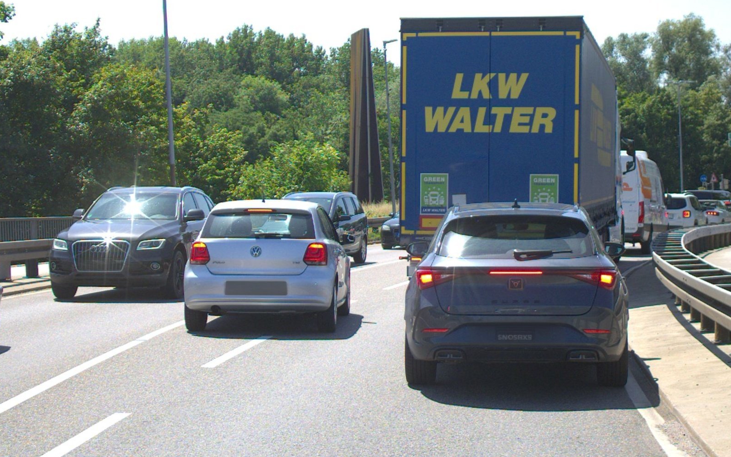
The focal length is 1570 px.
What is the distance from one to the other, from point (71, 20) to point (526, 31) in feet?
90.0

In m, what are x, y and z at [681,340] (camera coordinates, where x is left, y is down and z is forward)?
(-3.08, 1.09, 15.41)

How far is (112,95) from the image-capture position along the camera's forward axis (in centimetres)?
4333

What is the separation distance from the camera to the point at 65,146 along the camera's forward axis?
44.2 metres

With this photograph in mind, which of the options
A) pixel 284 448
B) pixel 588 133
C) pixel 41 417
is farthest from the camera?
pixel 588 133

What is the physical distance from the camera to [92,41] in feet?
157

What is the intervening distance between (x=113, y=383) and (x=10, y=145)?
30.5 meters

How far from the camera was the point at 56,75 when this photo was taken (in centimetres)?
4214

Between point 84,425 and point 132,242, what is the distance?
40.6 feet

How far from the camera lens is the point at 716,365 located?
42.8 ft

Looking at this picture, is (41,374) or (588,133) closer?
(41,374)

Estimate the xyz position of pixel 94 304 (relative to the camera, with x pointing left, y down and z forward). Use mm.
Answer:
(3631, 1007, 21093)

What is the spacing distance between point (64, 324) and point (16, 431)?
7.92 m

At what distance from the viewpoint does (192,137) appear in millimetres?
47848

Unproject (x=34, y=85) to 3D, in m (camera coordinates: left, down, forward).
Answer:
(8.94, -3.84, 42.43)

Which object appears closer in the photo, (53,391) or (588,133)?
(53,391)

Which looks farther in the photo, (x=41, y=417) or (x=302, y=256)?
(x=302, y=256)

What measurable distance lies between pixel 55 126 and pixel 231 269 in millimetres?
28165

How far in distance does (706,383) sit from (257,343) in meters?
5.34

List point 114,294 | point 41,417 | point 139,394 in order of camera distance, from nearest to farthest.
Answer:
point 41,417
point 139,394
point 114,294

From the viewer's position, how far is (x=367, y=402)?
11378mm

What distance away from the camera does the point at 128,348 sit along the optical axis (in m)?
15.1

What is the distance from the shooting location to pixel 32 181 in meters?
42.3
